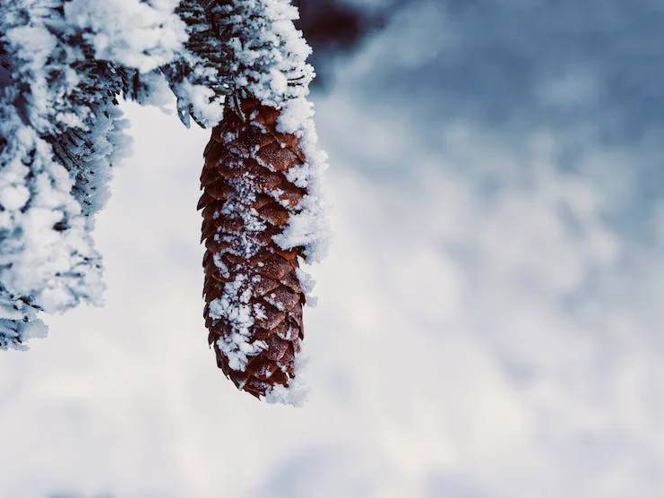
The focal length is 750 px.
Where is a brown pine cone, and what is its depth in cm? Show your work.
Position in the image: (252, 248)
Edge pixels: (246, 100), (257, 396)
Apparent span = √((257 - 246)² + (396 - 100)²) = 296 px
Real span ≈ 12.3 cm
Distance = focal length · real span / apparent span = 750 · 12.3 / 296 = 31.2 cm
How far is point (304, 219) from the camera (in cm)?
30.9
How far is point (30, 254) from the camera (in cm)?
24.3
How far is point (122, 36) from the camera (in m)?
0.232
